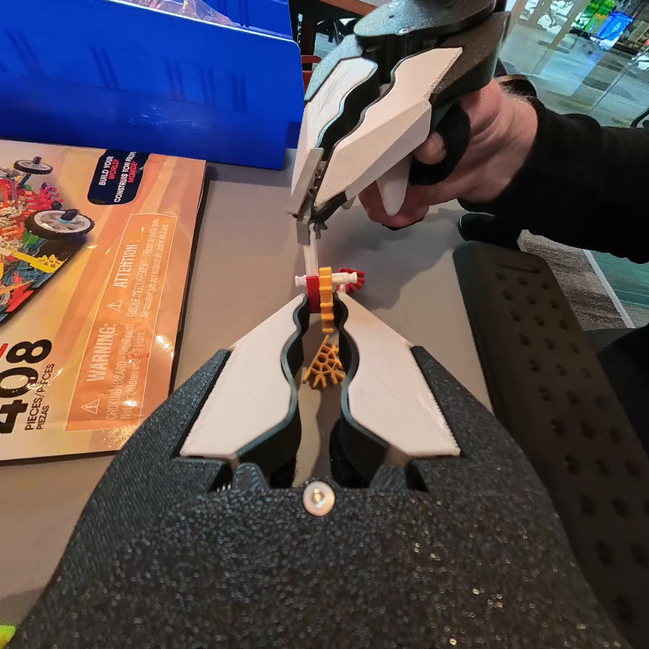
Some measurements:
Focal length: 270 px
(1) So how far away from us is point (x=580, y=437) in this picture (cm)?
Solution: 17.8
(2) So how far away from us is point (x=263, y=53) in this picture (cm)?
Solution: 19.6
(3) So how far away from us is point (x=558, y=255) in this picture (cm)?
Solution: 164.3
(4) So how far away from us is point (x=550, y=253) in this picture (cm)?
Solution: 164.0
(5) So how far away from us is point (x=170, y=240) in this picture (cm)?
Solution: 19.4
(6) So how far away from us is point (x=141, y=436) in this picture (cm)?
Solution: 6.7
